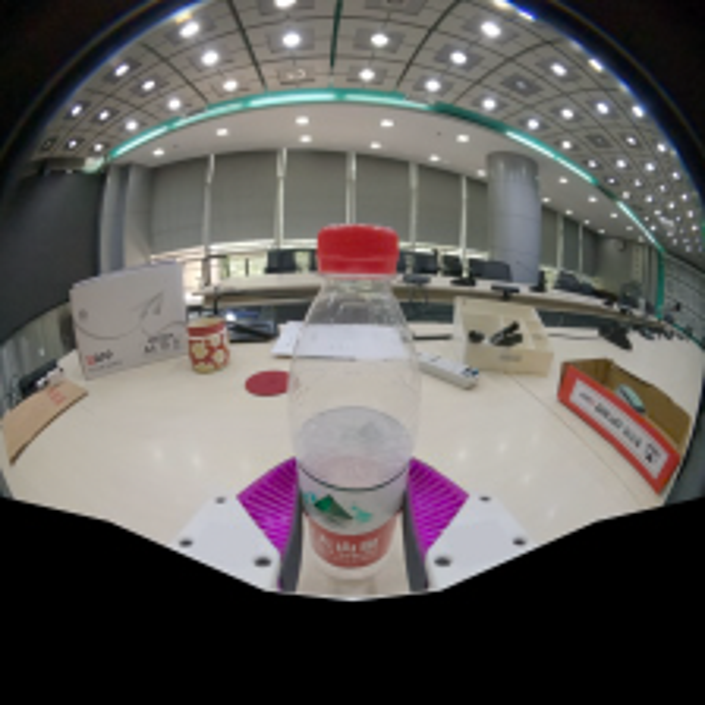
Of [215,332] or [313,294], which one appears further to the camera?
[313,294]

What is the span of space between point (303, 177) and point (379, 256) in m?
5.255

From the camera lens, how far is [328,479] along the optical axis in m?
0.091

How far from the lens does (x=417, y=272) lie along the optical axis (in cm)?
498.9

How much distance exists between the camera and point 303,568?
0.534ft

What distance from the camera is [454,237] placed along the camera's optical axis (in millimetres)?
5390

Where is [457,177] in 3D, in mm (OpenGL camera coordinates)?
(2318, 3872, -4920)

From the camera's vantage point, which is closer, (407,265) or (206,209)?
(206,209)

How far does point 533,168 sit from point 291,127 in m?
3.944

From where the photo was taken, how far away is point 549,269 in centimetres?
584.5

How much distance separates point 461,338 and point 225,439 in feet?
1.582

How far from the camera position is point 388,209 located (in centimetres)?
483.8

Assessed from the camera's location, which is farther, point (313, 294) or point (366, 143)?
point (366, 143)

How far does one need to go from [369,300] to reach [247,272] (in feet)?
15.511

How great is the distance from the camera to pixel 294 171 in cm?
413.2

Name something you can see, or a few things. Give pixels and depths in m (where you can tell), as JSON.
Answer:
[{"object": "red-rimmed cardboard box", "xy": [627, 407]}, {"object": "clear plastic water bottle", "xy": [354, 410]}, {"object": "white box", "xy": [130, 319], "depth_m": 0.447}, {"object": "small red-patterned cup", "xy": [209, 344], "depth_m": 0.466}, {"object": "white table", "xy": [190, 426], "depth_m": 0.324}, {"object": "red cap", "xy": [357, 250], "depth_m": 0.085}]

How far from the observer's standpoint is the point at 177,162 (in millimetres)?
3313

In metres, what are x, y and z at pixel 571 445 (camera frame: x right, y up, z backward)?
(0.310, -0.135, -0.279)
